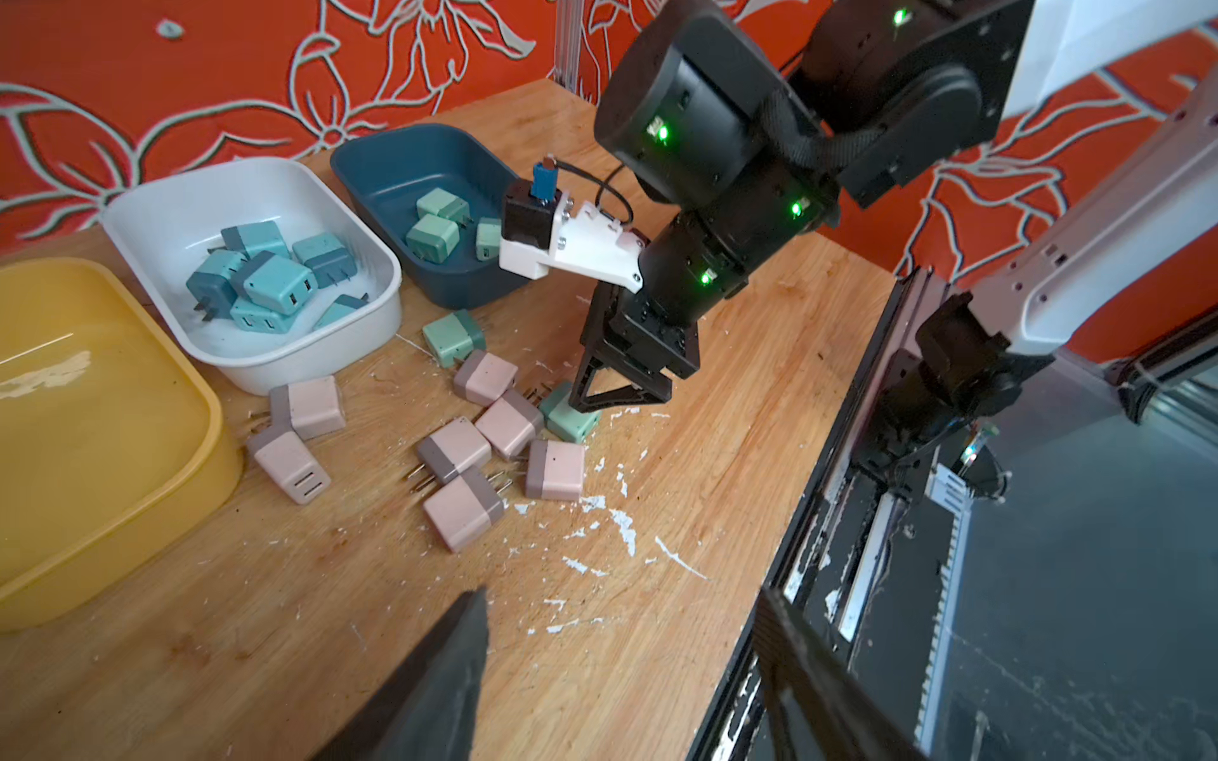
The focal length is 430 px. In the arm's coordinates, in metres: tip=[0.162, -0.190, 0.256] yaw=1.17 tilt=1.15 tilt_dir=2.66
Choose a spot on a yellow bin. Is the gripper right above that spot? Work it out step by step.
Yellow bin: pixel (120, 455)
Going straight down, the gripper lands at: (552, 688)
Offset right in the image: about -0.326 m
Offset up in the image: about 0.129 m
Image right, in the arm's axes = (cos(yaw), sin(yaw)) = (cos(1.17), sin(1.17)) = (0.390, 0.921)
Image up, in the arm's axes = (-sin(yaw), cos(yaw)) = (-0.921, 0.390)
Move = offset right * image right + offset up * image up = -0.326 * (0.390, 0.921) + 0.129 * (-0.921, 0.390) = (-0.246, -0.250) m
Target = tip + move = (0.162, -0.190) + (-0.246, -0.250) = (-0.084, -0.440) m
Length of the move = sqrt((-0.246)^2 + (-0.250)^2) = 0.351 m
Lined up (within 0.02 m)? 0.351 >= 0.02, so no
